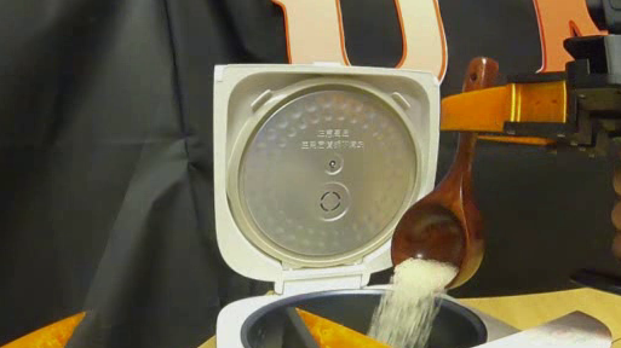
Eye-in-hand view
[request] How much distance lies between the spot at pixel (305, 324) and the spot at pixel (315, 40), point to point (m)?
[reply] Around 0.683 m, point to point.
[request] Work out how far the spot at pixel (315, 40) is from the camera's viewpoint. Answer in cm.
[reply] Roughly 72.2 cm from the viewpoint.
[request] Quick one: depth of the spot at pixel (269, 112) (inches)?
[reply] About 14.9 in from the camera.
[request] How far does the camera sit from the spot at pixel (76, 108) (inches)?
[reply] 24.2 in, roughly.
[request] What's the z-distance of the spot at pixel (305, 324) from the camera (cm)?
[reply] Roughly 14.1 cm from the viewpoint.
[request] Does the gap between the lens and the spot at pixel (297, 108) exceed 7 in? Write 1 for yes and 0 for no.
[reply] 1
